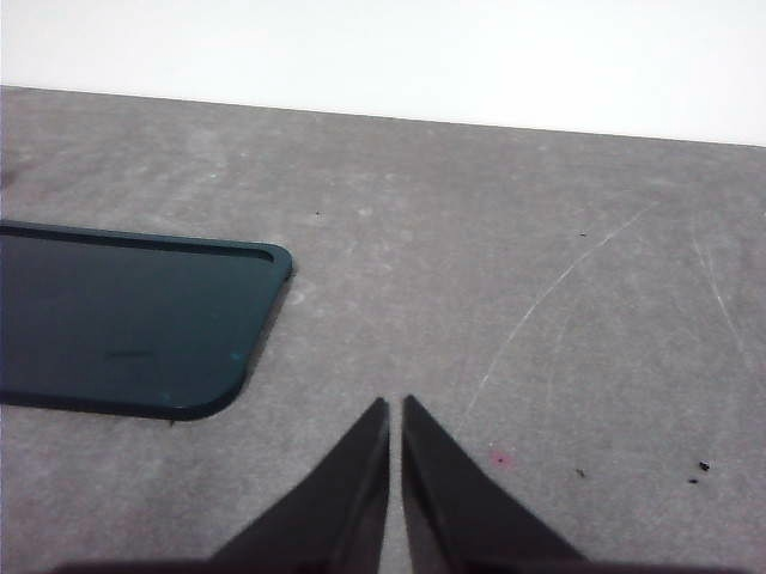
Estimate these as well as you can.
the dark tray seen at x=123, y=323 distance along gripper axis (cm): 18.3
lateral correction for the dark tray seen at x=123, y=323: left
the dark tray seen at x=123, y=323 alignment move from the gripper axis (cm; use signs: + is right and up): [-15.7, -6.3]
